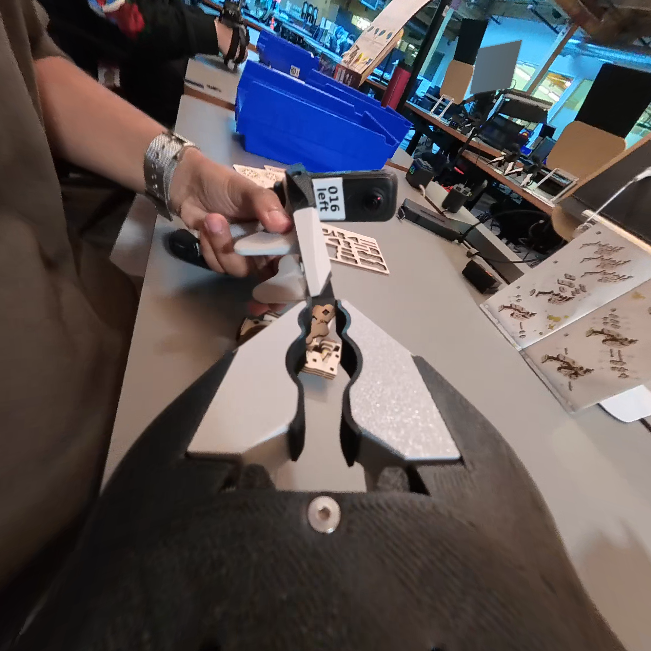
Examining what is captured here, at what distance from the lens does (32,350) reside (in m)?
0.14

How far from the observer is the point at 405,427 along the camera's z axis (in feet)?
0.23

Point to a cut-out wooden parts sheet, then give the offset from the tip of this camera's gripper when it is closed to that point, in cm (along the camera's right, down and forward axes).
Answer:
(355, 246), offset (4.4, -10.1, 24.8)

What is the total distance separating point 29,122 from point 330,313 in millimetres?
192

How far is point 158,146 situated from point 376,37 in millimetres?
1292

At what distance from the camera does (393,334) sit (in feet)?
0.99

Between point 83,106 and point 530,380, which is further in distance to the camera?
point 530,380

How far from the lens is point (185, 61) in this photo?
75.9 centimetres

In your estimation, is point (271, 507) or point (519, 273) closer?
point (271, 507)

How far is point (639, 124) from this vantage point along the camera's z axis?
476.8 centimetres

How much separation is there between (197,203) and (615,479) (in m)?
0.48

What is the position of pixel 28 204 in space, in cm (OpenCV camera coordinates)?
(-17.8, -7.3, 16.4)

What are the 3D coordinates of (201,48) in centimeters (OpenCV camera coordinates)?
(-34.1, -76.4, 75.5)

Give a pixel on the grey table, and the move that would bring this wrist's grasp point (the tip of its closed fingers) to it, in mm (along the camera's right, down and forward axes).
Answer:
[440,317], offset (152, 3, 208)

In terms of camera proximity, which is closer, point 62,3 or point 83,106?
point 83,106

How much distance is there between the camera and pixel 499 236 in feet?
7.30

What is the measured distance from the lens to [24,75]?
0.578ft

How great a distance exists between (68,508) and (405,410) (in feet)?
0.55

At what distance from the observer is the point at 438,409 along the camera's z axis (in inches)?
2.94

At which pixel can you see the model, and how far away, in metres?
(322, 361), 0.218 metres
